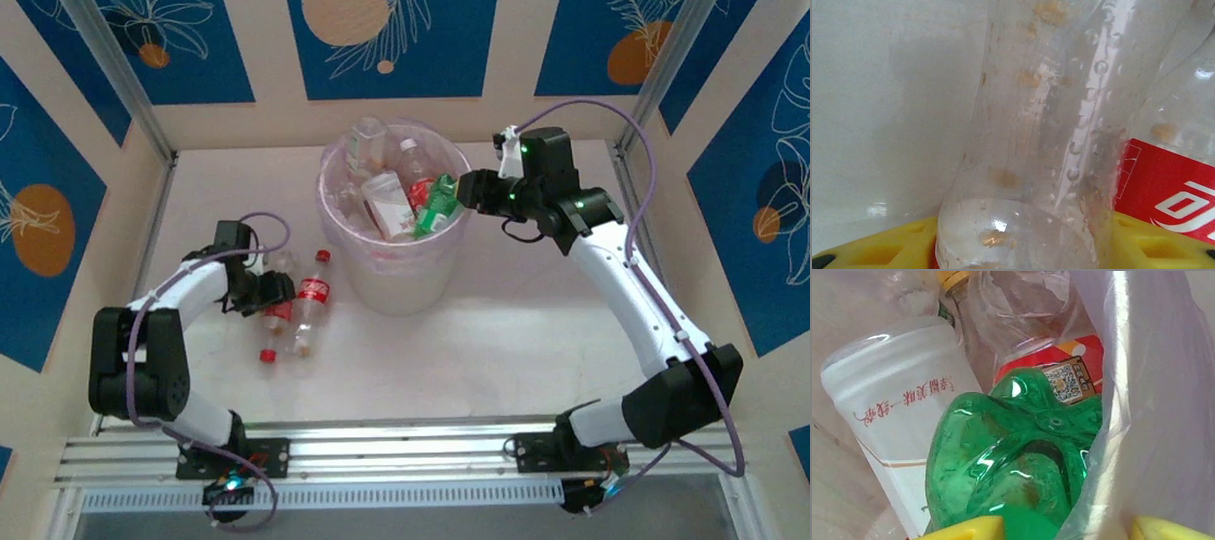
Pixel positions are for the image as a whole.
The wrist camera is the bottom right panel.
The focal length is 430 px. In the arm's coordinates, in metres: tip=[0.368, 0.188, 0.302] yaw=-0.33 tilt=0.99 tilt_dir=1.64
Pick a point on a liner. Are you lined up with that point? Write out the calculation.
Liner: pixel (1150, 341)
Where the gripper would land if lowered straight down: (1068, 537)
Offset right in the picture: about 0.025 m
Offset up in the picture: about 0.039 m
Picture right, in the arm's axes = (cos(yaw), sin(yaw)) = (cos(-0.33), sin(-0.33)) = (0.946, -0.324)
Picture up, in the arm's axes = (-sin(yaw), cos(yaw)) = (0.324, 0.946)
Move = offset right * picture right + offset up * picture up = 0.025 * (0.946, -0.324) + 0.039 * (0.324, 0.946) = (0.036, 0.029) m
New position = tip + move = (0.368, 0.188) + (0.036, 0.029) = (0.404, 0.217) m
Length of the move = sqrt(0.036^2 + 0.029^2) = 0.046 m
Lined up (within 0.02 m)? 0.046 >= 0.02, so no
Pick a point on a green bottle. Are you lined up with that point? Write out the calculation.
Green bottle: pixel (1015, 461)
Where the gripper would land if lowered straight down: (1068, 537)
Offset right in the picture: about -0.020 m
Offset up in the picture: about 0.021 m
Picture right, in the arm's axes = (cos(yaw), sin(yaw)) = (cos(-0.33), sin(-0.33)) = (0.946, -0.324)
Picture up, in the arm's axes = (-sin(yaw), cos(yaw)) = (0.324, 0.946)
Move = offset right * picture right + offset up * picture up = -0.020 * (0.946, -0.324) + 0.021 * (0.324, 0.946) = (-0.012, 0.026) m
New position = tip + move = (0.368, 0.188) + (-0.012, 0.026) = (0.356, 0.214) m
Length of the move = sqrt((-0.012)^2 + 0.026^2) = 0.029 m
Lined up (within 0.02 m)? 0.029 >= 0.02, so no
